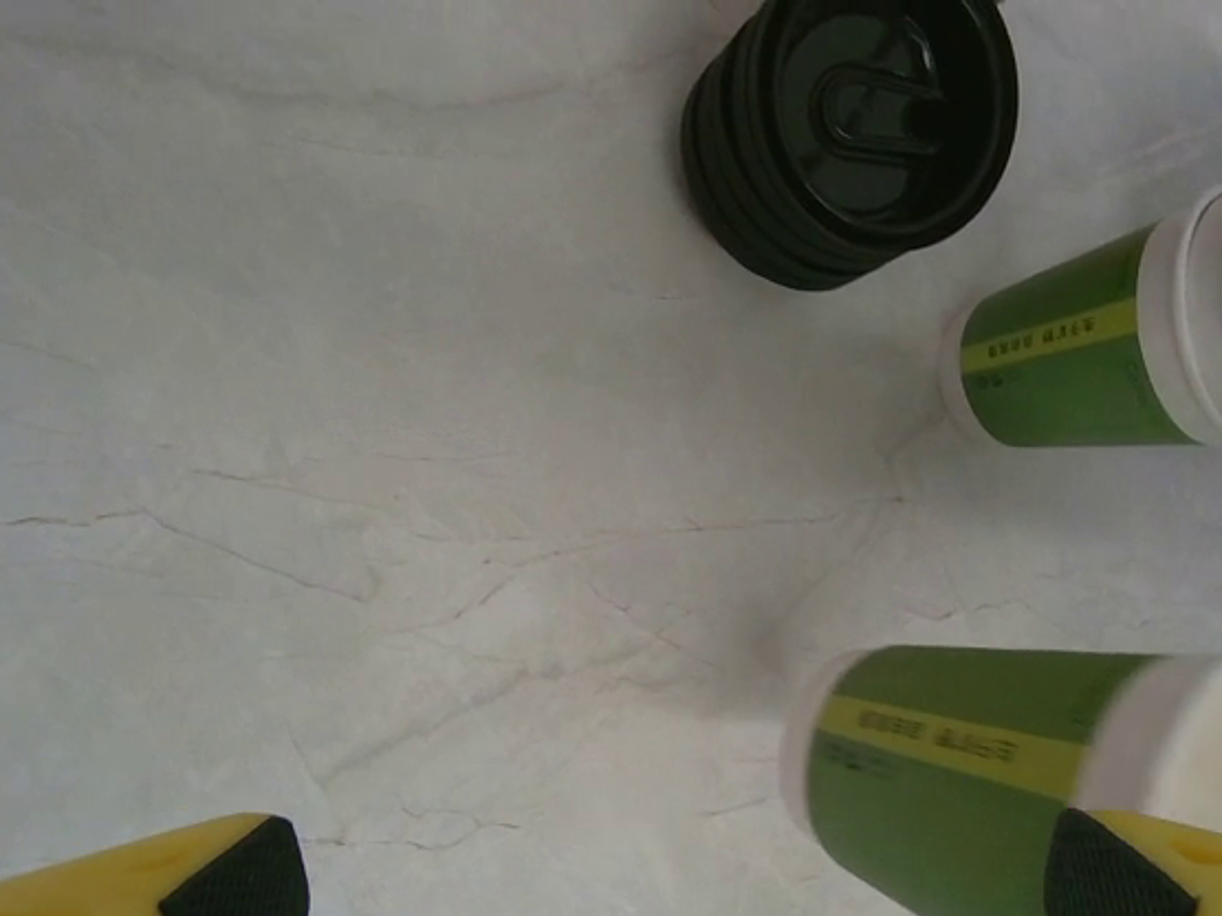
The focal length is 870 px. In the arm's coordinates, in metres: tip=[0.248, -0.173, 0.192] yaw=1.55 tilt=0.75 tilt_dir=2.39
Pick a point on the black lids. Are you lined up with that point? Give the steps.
Black lids: pixel (850, 133)
Spot straight below the gripper: (343, 703)
Offset right in the picture ≈ 0.137 m
Offset up in the picture ≈ 0.175 m
Picture right, in the arm's axes = (cos(yaw), sin(yaw)) = (cos(1.55), sin(1.55)) = (0.021, 1.000)
Picture up, in the arm's axes = (-sin(yaw), cos(yaw)) = (-1.000, 0.021)
Move = offset right * picture right + offset up * picture up = 0.137 * (0.021, 1.000) + 0.175 * (-1.000, 0.021) = (-0.172, 0.141) m
New position = tip + move = (0.248, -0.173) + (-0.172, 0.141) = (0.076, -0.032) m
Length of the move = sqrt((-0.172)^2 + 0.141^2) = 0.222 m
Lined up (within 0.02 m)? 0.222 >= 0.02, so no
